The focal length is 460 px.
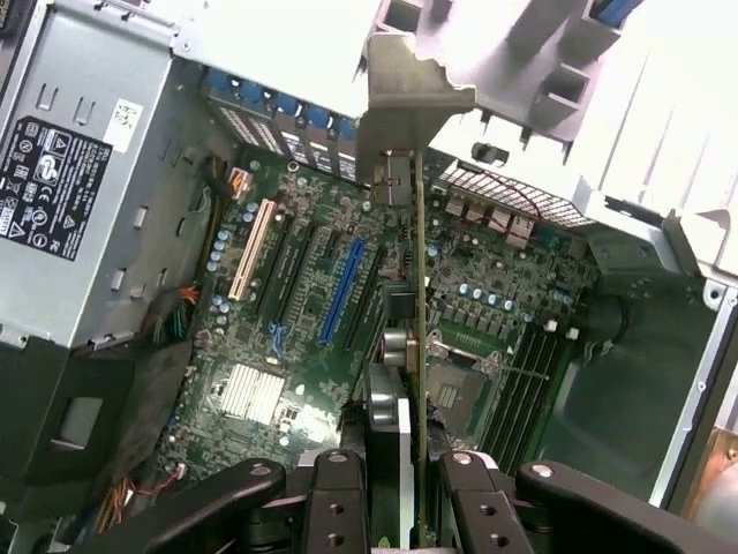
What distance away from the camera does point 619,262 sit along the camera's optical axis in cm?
31.4

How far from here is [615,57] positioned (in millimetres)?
413

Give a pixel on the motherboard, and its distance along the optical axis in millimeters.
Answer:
[287, 335], 384 millimeters

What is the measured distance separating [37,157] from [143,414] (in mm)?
170

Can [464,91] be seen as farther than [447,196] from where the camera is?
No

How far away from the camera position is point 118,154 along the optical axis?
234 mm

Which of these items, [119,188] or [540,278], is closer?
[119,188]

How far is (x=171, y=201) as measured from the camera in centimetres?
29.6

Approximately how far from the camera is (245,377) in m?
0.378

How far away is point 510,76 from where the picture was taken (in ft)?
1.324

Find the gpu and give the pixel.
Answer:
(419,335)

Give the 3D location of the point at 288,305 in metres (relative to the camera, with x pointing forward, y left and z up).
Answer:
(0.380, 0.066, -0.019)

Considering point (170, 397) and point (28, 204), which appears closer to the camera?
point (28, 204)

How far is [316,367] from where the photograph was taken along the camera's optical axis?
385 millimetres

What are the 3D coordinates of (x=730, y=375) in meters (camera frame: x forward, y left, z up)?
(0.245, -0.198, -0.051)

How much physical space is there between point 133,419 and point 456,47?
39.1 centimetres

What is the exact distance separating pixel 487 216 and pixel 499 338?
0.349 feet

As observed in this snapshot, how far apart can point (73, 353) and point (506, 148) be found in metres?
0.254

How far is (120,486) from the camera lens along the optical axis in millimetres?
321
